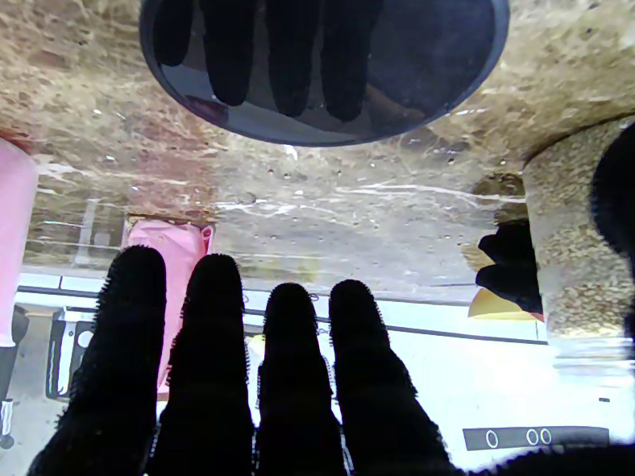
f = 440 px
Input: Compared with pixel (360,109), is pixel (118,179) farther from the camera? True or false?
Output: true
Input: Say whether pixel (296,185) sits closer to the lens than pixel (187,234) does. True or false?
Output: true
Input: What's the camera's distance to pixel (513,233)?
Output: 10.7 in
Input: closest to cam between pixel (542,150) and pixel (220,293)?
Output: pixel (220,293)
